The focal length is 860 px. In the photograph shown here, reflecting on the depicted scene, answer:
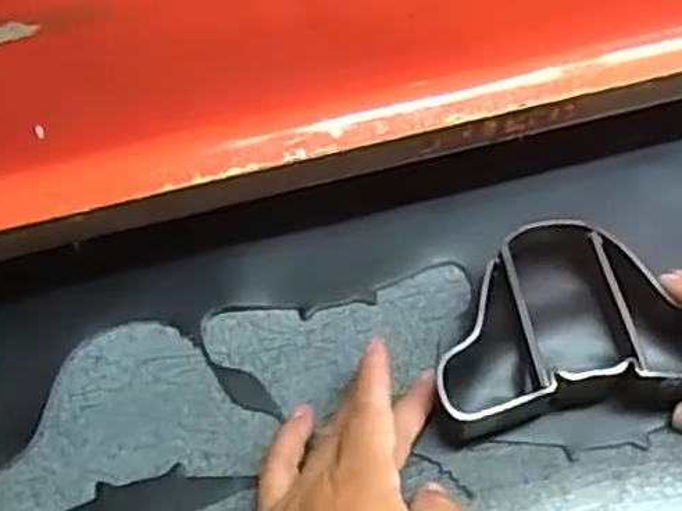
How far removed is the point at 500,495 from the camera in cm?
39.7

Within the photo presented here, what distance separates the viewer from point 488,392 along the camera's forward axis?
1.372ft

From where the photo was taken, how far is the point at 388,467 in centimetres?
34.9

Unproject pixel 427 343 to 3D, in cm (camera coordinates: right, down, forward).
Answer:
(4.4, 4.5, 43.4)

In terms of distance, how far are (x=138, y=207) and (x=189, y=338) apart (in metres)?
0.073

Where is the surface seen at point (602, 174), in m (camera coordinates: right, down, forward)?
(0.152, -0.047, 0.495)

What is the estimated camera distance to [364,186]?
0.475 metres

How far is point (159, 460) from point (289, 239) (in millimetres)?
135

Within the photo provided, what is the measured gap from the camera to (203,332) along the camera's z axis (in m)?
0.442

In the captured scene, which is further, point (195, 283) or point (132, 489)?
point (195, 283)

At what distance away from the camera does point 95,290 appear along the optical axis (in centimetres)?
45.4

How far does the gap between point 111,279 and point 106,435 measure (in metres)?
0.084

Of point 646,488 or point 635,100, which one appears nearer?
point 646,488

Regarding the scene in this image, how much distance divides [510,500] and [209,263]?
0.197m

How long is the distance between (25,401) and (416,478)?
19.3 cm

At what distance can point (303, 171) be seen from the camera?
0.420 meters

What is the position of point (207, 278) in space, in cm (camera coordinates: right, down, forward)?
(-7.1, 1.2, 45.9)

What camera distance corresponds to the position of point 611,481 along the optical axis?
0.396 m

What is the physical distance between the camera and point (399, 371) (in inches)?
16.78

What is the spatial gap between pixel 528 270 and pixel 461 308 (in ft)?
0.130
